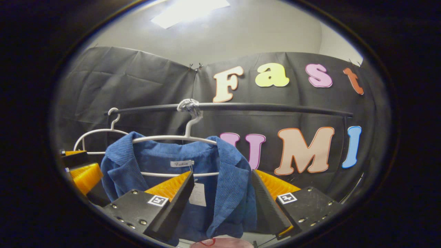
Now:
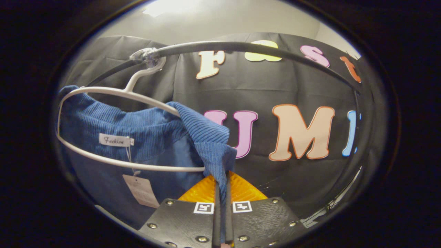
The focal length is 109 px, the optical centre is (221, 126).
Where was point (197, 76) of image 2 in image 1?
[214, 100]
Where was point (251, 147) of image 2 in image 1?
[259, 164]
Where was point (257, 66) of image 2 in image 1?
[266, 92]
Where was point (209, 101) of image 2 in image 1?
[225, 124]
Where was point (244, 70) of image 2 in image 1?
[255, 95]
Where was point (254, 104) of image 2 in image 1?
[263, 128]
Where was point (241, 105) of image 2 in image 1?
[252, 128]
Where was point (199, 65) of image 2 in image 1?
[215, 90]
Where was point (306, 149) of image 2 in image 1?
[307, 165]
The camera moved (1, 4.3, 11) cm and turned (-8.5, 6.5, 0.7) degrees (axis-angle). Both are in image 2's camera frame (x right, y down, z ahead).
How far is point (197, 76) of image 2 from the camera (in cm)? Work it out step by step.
In image 1: (214, 100)
Lens distortion: too large to triangulate
Estimated depth ≈ 68.5 cm
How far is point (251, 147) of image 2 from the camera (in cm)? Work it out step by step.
In image 1: (259, 164)
Lens distortion: too large to triangulate
Estimated depth ≈ 54.1 cm
